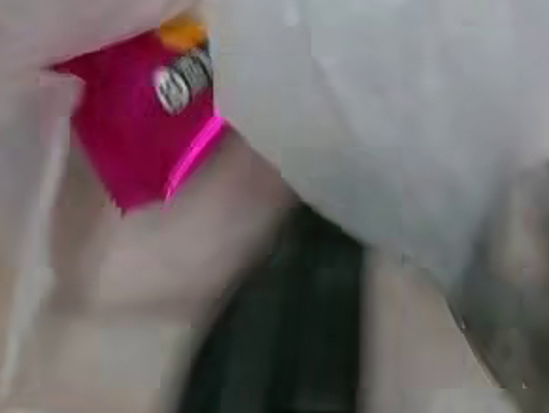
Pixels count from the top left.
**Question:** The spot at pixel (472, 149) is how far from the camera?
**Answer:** 3.0 inches

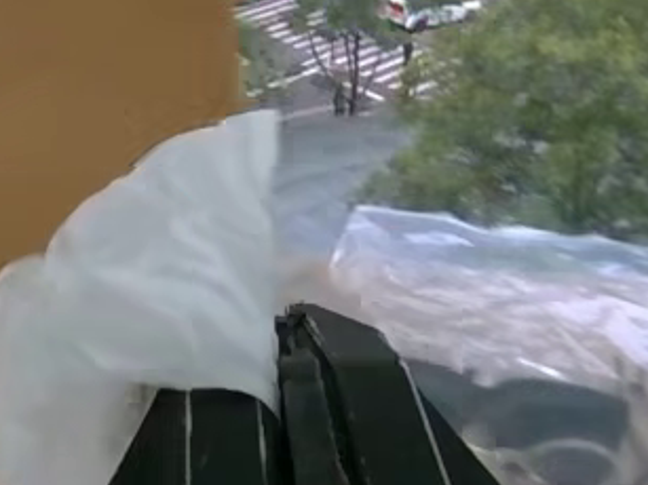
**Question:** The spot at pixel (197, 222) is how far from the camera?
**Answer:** 3.6 inches

